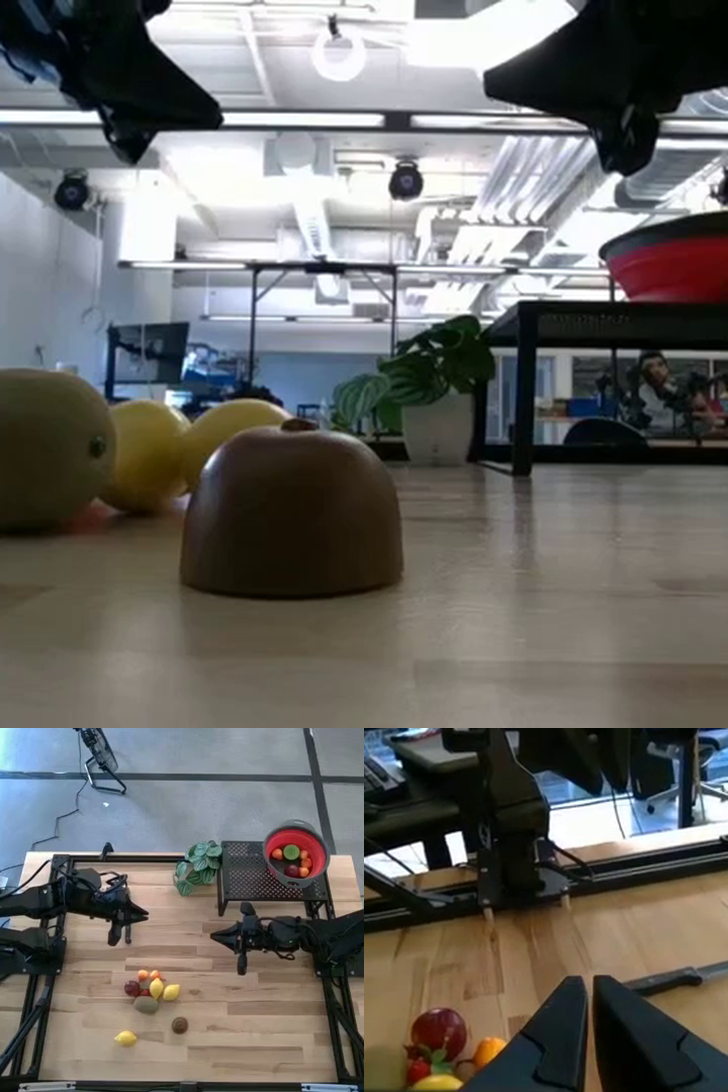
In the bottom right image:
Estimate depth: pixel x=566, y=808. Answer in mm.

I'd estimate 3585mm.

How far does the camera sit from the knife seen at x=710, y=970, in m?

About 0.46m.

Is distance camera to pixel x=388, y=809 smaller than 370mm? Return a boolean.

False

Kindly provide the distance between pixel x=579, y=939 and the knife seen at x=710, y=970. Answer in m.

Looks like 0.16m.

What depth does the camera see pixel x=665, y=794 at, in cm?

Depth: 328cm.

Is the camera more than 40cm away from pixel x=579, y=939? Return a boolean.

True

